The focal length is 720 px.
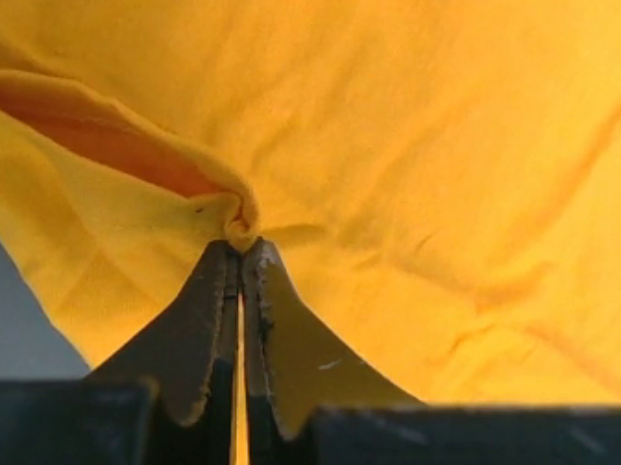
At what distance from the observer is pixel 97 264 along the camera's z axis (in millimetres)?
168

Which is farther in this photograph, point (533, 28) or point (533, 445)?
point (533, 28)

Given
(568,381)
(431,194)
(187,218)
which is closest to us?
(187,218)

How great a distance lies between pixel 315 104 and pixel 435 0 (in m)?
0.04

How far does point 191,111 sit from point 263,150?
0.02 metres

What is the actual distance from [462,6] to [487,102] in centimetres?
2.7

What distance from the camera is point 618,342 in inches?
9.62

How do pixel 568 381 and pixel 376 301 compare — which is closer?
pixel 376 301

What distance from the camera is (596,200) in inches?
8.84

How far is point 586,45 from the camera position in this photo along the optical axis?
208 mm

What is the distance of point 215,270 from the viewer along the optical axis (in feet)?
0.41

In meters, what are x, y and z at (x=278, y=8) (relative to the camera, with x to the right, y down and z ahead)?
(-0.008, -0.055, 0.171)

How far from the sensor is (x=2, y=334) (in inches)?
6.78

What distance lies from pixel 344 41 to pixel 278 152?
0.107 feet

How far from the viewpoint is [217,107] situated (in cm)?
17.2

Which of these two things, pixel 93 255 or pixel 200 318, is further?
pixel 93 255

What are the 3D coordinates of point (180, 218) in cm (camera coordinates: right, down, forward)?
(-2.9, -0.3, 15.8)

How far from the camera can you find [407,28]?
0.608ft

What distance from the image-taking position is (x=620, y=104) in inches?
8.57

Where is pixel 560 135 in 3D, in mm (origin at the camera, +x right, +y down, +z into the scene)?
(71, -28, 213)

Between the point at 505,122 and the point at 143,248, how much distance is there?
107 mm

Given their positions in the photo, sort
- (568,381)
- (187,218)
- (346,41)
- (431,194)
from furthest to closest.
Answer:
(568,381) → (431,194) → (346,41) → (187,218)

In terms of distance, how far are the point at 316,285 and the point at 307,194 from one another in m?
0.03
